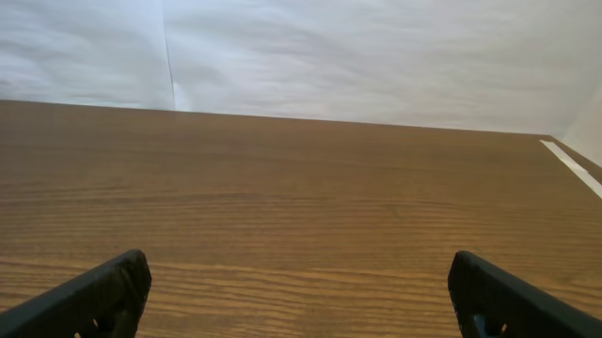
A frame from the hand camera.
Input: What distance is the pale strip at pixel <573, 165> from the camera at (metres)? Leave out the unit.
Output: 0.569
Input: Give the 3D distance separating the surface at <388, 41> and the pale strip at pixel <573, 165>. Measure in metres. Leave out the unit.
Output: 0.416
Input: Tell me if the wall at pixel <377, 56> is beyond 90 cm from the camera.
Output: No
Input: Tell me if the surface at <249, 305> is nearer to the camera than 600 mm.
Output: Yes
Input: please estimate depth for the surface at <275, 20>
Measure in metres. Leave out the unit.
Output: 0.534
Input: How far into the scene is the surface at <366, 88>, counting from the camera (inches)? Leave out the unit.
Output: 23.8
